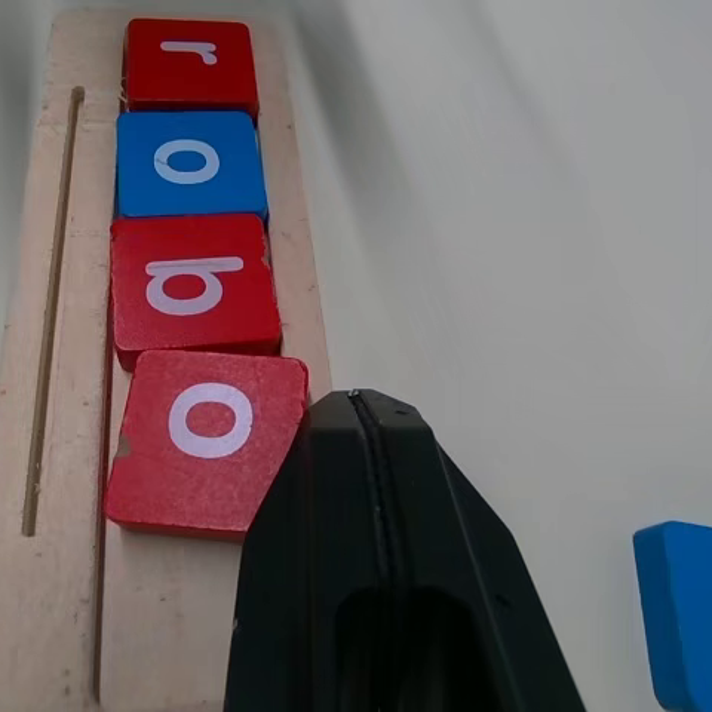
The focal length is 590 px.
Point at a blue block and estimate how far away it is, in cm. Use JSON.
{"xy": [186, 162], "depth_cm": 11.4}
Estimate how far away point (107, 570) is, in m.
0.083
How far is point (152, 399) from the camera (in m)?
0.090
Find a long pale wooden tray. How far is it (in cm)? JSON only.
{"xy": [92, 616], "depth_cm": 8.1}
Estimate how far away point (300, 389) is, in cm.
9.3
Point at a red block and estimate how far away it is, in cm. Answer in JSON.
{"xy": [211, 419], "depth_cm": 8.9}
